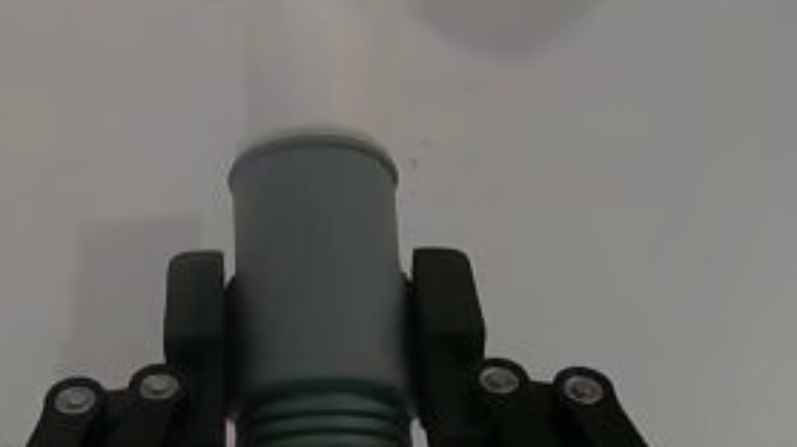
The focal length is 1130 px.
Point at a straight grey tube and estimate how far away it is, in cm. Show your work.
Location: (322, 293)
Edge pixels: (237, 333), (403, 326)
Span in pixels = √((403 - 237)² + (333 - 326)²) = 166 px
Physical span ≈ 2.2 cm
Distance from the camera = focal length × physical span / span in pixels = 1130 × 2.2 / 166 = 15.0 cm
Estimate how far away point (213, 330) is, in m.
0.149
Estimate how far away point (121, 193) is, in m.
0.244
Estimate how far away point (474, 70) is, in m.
0.250
